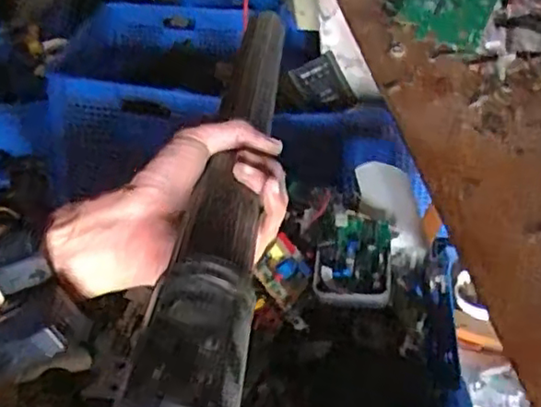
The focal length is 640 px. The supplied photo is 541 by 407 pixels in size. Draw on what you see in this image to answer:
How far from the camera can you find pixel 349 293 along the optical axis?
0.746 meters

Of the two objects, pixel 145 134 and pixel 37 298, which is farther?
pixel 145 134

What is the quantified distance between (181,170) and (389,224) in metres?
0.502

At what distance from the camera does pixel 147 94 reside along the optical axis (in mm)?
1332

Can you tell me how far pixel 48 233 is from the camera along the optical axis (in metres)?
0.383

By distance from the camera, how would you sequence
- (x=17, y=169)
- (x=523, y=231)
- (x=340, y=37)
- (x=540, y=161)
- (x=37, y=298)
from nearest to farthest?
(x=37, y=298), (x=523, y=231), (x=540, y=161), (x=340, y=37), (x=17, y=169)

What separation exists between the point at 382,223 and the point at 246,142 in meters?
0.453

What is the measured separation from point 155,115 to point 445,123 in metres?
0.890

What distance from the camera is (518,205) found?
465 millimetres

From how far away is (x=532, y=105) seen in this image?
555mm

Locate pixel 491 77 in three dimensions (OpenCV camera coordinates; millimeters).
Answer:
(212, -120, 604)

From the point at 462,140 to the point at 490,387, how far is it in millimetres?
736

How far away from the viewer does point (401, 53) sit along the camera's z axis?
2.199 feet

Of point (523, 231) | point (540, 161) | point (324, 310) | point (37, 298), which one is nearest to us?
point (37, 298)

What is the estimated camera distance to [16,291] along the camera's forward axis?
37.4 centimetres

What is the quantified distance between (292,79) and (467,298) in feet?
1.959

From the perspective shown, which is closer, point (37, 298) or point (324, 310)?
point (37, 298)

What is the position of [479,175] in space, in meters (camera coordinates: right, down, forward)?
(0.165, -0.022, 0.501)

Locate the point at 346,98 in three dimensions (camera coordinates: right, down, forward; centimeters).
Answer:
(17.1, -23.5, 141.3)

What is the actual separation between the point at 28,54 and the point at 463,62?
1710 mm

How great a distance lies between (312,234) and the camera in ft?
2.718

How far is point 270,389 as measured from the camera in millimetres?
692

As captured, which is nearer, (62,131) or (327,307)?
(327,307)
